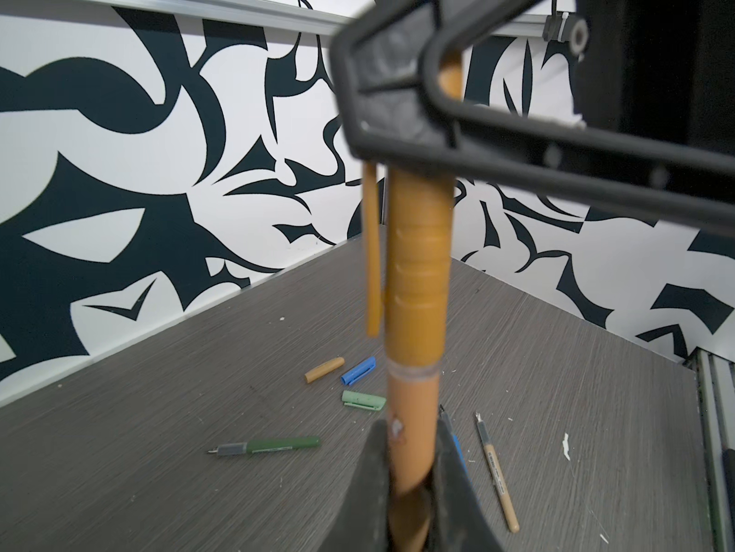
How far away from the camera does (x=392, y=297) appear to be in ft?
0.207

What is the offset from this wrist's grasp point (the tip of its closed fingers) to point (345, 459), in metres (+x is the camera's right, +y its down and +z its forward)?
(-0.034, 0.151, 0.276)

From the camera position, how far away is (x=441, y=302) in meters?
0.062

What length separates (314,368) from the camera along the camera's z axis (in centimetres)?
47.1

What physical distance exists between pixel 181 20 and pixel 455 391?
59.6 cm

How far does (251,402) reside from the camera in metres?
0.428

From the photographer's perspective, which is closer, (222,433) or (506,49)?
(222,433)

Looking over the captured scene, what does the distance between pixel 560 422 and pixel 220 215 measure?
2.006ft

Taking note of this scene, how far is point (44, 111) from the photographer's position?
0.382 m

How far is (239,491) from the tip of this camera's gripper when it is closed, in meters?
0.333

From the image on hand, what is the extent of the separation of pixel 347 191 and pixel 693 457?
29.28 inches

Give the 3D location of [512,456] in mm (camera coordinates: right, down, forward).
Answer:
(180, 207, 367)

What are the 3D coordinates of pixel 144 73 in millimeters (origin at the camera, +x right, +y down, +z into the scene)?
(-280, -242, 423)

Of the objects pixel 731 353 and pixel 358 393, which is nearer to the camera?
pixel 358 393

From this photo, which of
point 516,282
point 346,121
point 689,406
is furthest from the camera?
point 516,282

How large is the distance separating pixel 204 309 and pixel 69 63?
13.83 inches

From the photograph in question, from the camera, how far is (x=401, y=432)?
0.231 feet

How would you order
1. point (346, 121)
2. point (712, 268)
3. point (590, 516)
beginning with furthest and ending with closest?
point (712, 268), point (590, 516), point (346, 121)

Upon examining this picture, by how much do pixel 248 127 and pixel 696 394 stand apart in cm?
83.2

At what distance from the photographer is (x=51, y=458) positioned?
38.1 cm

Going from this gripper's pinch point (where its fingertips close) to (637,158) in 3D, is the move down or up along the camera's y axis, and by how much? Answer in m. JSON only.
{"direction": "up", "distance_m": 0.063}

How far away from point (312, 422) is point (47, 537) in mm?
236

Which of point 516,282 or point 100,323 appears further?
point 516,282

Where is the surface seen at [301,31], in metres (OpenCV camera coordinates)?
(-0.105, -0.377, 0.509)

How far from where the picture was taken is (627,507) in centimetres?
32.0

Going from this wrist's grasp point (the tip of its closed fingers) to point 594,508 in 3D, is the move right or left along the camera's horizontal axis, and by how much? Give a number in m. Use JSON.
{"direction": "right", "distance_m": 0.241}

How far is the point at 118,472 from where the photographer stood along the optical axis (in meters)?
0.367
